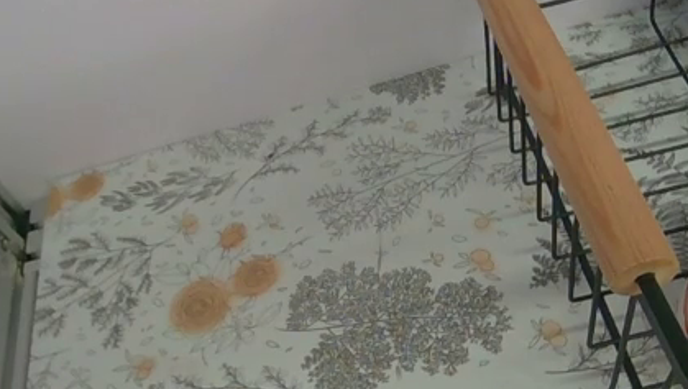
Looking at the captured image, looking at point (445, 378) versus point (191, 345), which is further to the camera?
point (191, 345)

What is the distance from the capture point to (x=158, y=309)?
458mm

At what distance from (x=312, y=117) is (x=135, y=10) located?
15.3 centimetres

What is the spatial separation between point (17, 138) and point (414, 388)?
0.336 metres

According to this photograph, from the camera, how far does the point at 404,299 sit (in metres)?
0.426

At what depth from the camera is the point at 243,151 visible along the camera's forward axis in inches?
20.70

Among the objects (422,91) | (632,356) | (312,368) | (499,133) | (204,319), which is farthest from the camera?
(422,91)

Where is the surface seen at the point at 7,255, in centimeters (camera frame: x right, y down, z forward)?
(-26.3, 4.7, 53.0)

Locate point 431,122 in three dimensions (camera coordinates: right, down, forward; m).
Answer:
(0.059, -0.050, 0.505)

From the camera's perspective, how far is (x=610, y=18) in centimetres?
52.8

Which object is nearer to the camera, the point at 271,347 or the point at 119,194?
the point at 271,347

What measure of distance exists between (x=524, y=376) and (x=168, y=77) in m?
0.301

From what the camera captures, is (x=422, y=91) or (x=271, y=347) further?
(x=422, y=91)

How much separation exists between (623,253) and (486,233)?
9.55 inches

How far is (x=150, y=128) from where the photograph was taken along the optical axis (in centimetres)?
52.9

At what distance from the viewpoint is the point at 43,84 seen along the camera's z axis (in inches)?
18.59

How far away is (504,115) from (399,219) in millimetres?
106

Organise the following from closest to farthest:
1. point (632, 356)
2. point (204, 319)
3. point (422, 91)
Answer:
point (632, 356) → point (204, 319) → point (422, 91)

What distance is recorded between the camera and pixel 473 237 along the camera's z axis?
1.449 feet

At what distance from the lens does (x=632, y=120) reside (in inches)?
18.45

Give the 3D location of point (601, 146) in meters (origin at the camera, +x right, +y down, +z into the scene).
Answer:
(0.077, -0.014, 0.223)

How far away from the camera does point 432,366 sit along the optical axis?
39.8cm

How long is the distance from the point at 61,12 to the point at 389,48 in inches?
8.83
